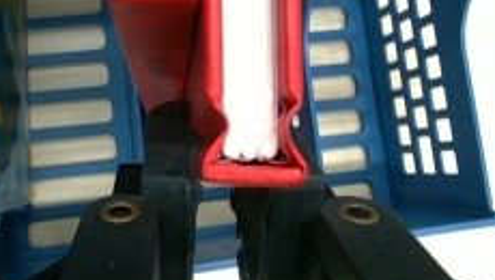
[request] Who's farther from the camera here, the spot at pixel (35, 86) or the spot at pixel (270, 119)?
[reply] spot at pixel (35, 86)
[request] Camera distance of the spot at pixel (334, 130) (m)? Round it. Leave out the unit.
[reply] 0.33
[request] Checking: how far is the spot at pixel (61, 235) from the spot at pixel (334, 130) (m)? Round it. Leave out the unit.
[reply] 0.19
